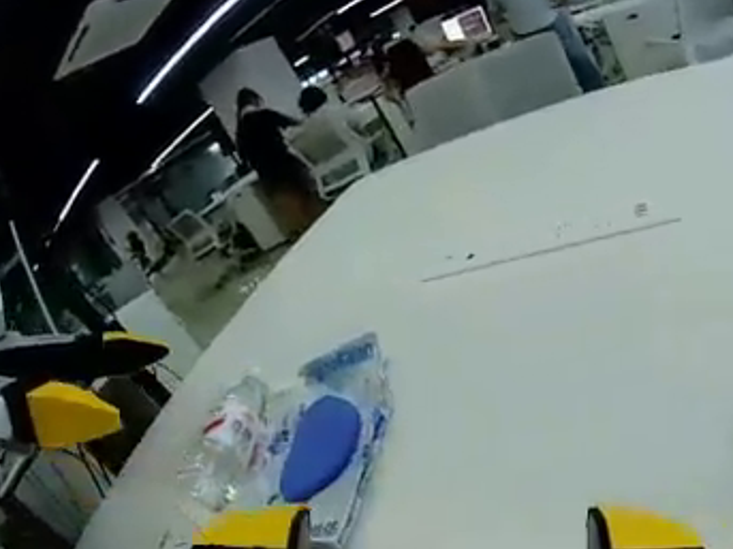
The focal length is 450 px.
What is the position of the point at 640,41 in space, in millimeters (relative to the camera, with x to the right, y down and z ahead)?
(1601, -1495, 2142)

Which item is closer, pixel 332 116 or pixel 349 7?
pixel 332 116

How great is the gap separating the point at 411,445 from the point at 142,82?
557.5 centimetres

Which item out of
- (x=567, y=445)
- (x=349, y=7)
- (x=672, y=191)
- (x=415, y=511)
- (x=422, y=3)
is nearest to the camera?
(x=567, y=445)

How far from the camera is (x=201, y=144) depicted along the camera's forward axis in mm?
5503

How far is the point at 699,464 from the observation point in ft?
0.568

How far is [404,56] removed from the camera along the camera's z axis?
7.476 feet

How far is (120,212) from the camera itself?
5.279m

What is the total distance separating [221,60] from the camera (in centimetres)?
526.9

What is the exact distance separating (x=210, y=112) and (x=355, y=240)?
5.502 meters

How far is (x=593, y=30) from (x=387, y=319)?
2.971m

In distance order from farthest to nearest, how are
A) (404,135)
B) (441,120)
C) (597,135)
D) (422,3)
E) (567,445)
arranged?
1. (404,135)
2. (422,3)
3. (441,120)
4. (597,135)
5. (567,445)

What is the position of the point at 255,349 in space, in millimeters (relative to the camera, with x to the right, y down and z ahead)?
(-165, 106, 644)

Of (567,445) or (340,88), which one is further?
(340,88)

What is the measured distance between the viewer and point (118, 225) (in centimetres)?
527.3

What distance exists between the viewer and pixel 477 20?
9.543 ft

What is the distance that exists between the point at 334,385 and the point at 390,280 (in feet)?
0.622

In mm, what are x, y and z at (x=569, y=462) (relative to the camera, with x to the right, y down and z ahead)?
(117, 110, 229)

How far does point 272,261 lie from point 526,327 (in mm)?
4073

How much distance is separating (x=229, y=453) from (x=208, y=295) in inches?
180.46

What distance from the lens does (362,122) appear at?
326.2 centimetres

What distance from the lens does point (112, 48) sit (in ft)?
9.566

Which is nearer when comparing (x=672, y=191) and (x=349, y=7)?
(x=672, y=191)
